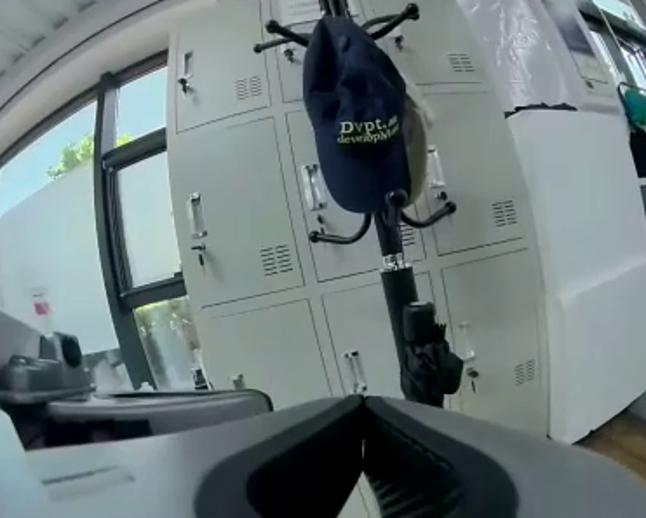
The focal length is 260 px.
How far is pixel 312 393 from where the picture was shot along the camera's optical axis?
59.2 centimetres

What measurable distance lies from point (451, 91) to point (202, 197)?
684mm

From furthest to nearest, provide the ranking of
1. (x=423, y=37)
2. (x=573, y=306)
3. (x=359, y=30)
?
(x=423, y=37), (x=573, y=306), (x=359, y=30)

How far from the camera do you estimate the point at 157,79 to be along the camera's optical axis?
1.484 m

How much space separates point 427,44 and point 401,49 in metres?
0.083

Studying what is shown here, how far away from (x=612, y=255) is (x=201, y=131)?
1.179m

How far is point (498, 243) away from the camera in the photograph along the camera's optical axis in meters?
0.563

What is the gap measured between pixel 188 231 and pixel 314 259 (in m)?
0.311

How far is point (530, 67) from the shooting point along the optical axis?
0.868 m

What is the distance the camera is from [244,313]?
1.984ft

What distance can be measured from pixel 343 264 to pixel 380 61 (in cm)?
40.6

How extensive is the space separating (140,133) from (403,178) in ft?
5.988

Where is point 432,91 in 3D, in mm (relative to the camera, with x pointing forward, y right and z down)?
(576, 268, -438)

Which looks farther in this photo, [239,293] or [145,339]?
[145,339]

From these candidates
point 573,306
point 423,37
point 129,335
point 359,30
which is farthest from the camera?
point 129,335

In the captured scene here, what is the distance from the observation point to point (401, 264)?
0.363m

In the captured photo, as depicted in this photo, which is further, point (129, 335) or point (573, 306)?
point (129, 335)

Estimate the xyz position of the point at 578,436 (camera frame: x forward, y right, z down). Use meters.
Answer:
(0.474, 0.765, 0.557)

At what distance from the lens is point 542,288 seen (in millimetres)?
551

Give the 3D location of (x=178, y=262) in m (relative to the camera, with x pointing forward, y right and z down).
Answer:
(1.416, -0.807, 0.015)

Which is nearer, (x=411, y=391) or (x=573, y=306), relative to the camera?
(x=411, y=391)

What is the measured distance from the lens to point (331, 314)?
590 millimetres

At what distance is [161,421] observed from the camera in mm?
102
